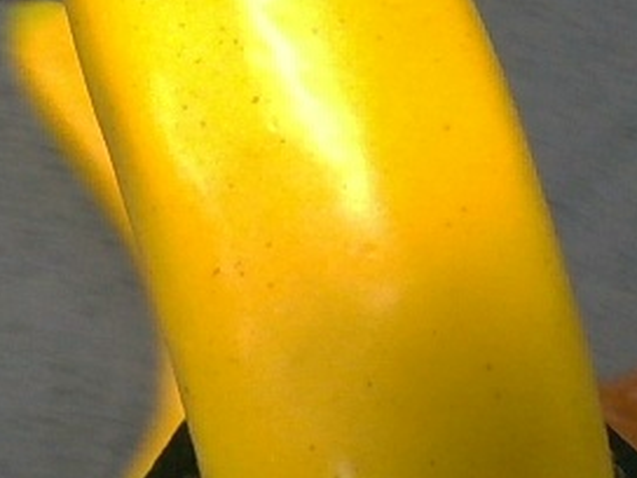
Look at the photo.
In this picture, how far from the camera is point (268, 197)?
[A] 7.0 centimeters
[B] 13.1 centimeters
A
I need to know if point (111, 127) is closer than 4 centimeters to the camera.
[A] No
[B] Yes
A
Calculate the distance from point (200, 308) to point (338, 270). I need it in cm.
1.2 centimeters
